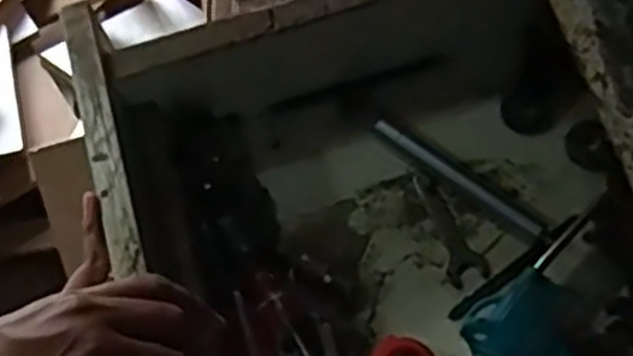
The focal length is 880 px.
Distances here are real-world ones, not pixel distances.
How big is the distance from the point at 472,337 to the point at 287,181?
156mm

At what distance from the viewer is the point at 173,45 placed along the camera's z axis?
51.8 centimetres

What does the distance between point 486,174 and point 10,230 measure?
2.686ft

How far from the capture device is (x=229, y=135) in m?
0.569

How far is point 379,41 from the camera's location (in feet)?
1.897

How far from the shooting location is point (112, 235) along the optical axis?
453mm

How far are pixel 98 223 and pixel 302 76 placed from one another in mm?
183

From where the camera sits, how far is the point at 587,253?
52.7cm

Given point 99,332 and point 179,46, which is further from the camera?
point 179,46

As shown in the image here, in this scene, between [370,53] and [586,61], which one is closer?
[586,61]

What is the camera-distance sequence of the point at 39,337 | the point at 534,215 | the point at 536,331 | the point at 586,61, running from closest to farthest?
the point at 39,337
the point at 586,61
the point at 536,331
the point at 534,215

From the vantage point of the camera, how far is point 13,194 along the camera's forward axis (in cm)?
116.3

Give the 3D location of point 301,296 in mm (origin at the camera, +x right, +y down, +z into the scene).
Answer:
(-9, 72, 531)

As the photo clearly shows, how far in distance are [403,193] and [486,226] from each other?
2.12 inches

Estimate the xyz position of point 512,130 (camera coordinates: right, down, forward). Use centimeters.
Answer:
(12.1, -2.9, 56.5)

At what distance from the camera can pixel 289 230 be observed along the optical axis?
0.550 meters

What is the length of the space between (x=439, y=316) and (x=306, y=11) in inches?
7.67

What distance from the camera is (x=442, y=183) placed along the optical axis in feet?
1.813

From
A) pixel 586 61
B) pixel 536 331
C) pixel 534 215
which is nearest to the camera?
pixel 586 61

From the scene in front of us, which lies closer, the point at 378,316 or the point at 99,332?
the point at 99,332

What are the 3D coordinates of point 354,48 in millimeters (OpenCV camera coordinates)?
(24, -83, 576)

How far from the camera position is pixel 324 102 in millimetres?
581

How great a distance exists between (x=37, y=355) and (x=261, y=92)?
25.1cm
